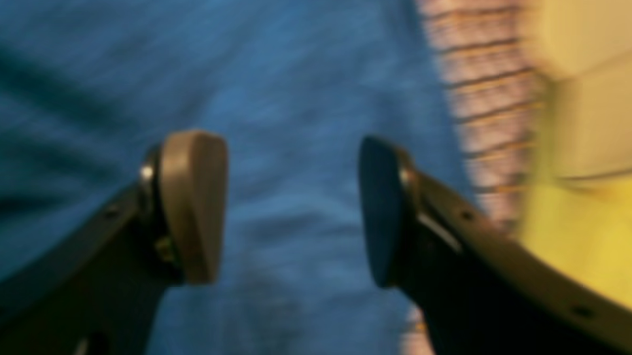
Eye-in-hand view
the spot at pixel column 178, row 74/the spot at pixel column 373, row 287 closer to camera: the spot at pixel column 178, row 74
distance the spot at pixel column 87, row 248 to the spot at pixel column 542, row 242: 12.1 inches
range the spot at pixel column 332, row 249 to the spot at pixel column 373, row 287: 1.4 inches
camera-to-spot at pixel column 87, row 248 distance: 2.6 inches
the spot at pixel column 542, row 242 distance to camera: 11.1 inches
more distant: the spot at pixel column 332, row 249 or the spot at pixel column 398, row 54: the spot at pixel column 398, row 54
